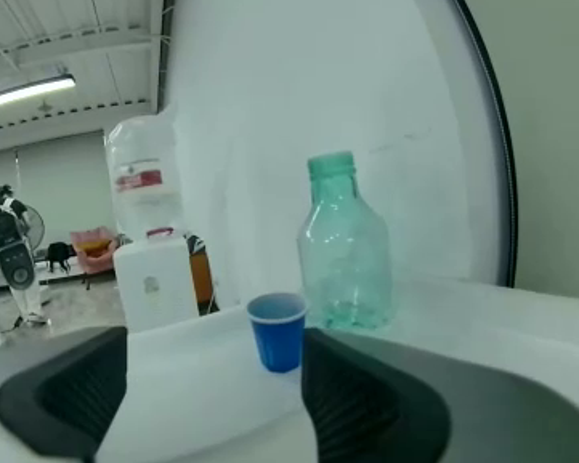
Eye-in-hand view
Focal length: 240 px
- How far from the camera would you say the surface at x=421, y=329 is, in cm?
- 32.1 cm
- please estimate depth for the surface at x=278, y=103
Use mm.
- 614 mm
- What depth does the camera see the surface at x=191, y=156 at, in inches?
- 72.2 in
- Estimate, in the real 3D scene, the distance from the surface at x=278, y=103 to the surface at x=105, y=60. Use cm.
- 302.6 cm
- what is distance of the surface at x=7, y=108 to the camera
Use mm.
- 1677 mm
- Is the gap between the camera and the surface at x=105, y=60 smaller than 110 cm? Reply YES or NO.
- NO
